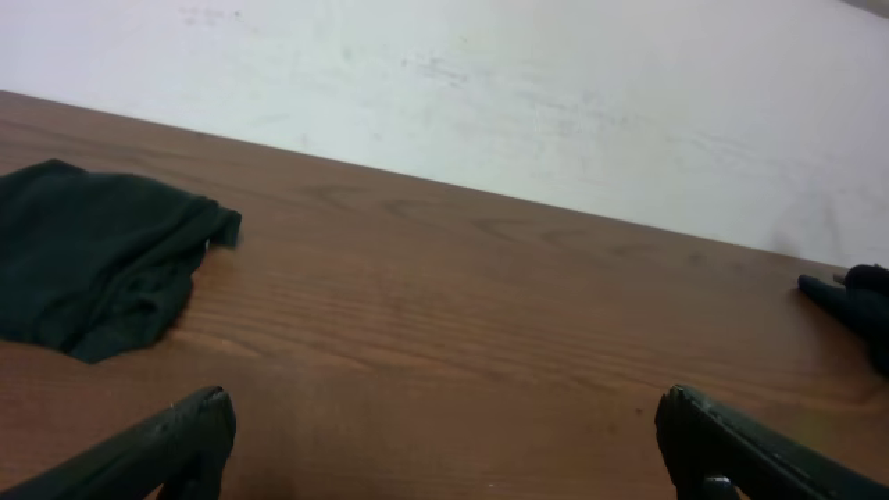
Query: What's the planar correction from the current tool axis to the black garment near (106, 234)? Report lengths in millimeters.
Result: left 241 millimeters, then down 55 millimeters
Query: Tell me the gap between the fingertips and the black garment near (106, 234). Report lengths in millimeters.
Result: 328 millimeters
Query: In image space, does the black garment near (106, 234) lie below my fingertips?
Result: no
